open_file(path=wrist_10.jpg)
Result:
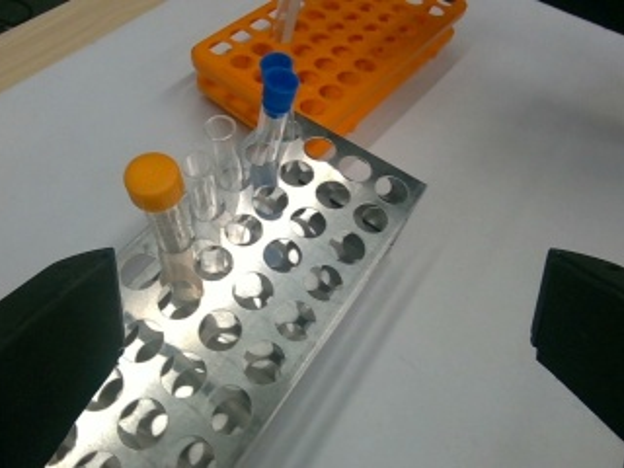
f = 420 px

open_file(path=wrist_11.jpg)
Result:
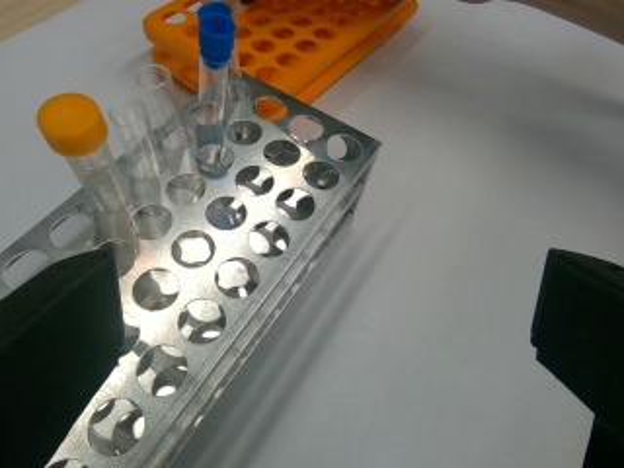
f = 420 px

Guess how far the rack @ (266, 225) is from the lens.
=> 0.193 m.
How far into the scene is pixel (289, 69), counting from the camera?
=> 0.291 m.
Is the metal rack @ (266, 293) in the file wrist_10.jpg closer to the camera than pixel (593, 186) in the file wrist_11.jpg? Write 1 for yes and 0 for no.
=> 1
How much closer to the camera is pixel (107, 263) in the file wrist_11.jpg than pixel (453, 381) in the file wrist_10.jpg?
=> 0.182 m.
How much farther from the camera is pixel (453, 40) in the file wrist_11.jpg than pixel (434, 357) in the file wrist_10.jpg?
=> 0.154 m.
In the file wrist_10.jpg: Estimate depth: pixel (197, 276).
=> 0.193 m.
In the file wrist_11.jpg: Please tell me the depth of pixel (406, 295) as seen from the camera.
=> 0.269 m.
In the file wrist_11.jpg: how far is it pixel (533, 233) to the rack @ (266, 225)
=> 0.214 m.
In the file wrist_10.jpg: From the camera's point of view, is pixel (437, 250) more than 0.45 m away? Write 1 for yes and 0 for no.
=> 0
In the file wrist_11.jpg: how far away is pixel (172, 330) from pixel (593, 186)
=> 0.340 m.
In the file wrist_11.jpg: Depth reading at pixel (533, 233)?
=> 0.311 m.
